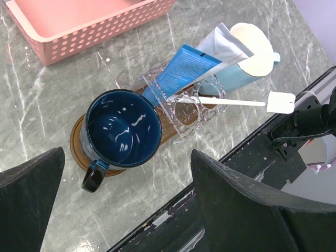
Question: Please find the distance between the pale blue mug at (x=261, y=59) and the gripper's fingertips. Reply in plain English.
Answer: The separation between the fingertips and the pale blue mug at (x=261, y=59) measures 27 centimetres.

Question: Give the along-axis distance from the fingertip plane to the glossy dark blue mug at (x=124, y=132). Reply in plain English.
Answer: The fingertips would come level with the glossy dark blue mug at (x=124, y=132) after a forward move of 12 centimetres.

